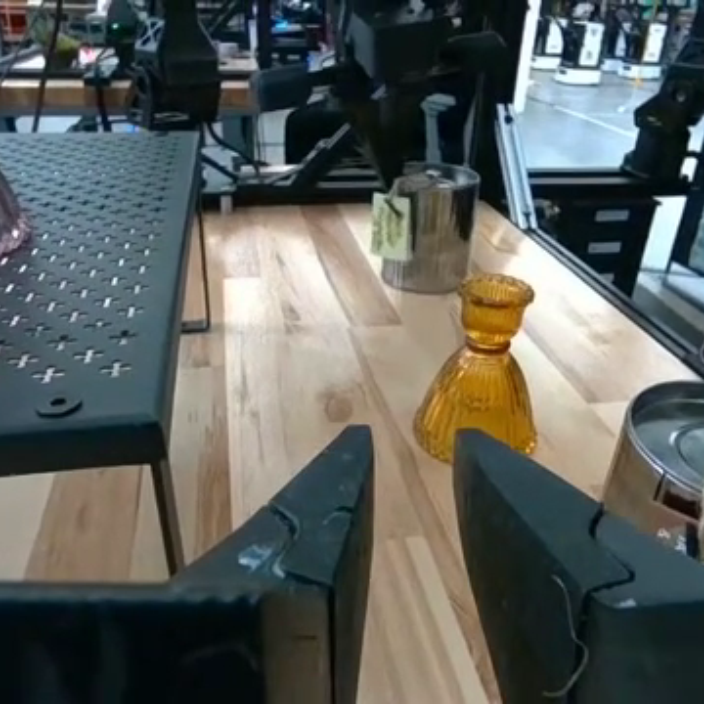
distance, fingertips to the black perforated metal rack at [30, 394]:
98 mm
